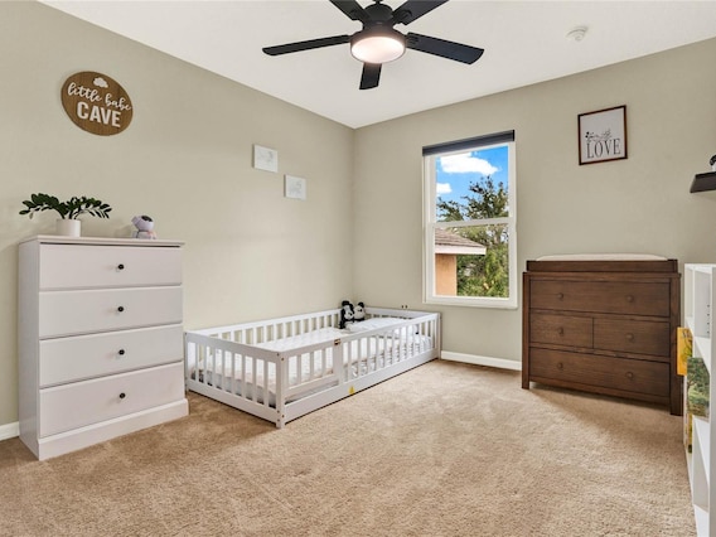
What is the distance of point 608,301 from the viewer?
2759mm

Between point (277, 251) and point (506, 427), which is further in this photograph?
point (277, 251)

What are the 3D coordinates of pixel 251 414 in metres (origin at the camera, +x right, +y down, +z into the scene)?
(-0.67, 0.91, 2.56)

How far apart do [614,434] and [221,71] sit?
3632mm

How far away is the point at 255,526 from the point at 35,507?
2.97 ft

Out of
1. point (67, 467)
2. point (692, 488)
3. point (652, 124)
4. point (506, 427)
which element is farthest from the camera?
point (652, 124)

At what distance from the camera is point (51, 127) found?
7.97 feet

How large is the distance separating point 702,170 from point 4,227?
14.3ft

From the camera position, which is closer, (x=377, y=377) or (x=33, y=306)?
(x=33, y=306)

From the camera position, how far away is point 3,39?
7.38 feet

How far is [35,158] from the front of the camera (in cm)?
238

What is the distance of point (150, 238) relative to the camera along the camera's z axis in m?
2.59

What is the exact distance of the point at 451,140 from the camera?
12.8 ft

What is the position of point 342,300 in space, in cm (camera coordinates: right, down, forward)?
(-17, 35, 449)

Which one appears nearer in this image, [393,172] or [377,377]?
[377,377]

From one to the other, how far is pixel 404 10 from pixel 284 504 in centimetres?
222

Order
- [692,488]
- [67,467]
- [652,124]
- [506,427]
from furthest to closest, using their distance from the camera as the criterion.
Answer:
[652,124] → [506,427] → [67,467] → [692,488]

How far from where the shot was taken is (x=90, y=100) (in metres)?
2.57

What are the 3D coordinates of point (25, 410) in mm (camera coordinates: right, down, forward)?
(-1779, 759, 2199)

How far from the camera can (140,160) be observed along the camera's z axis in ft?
9.24

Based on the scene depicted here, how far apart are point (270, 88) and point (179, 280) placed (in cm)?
193

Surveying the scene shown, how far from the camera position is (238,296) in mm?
3420

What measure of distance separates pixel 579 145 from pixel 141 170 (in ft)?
10.8
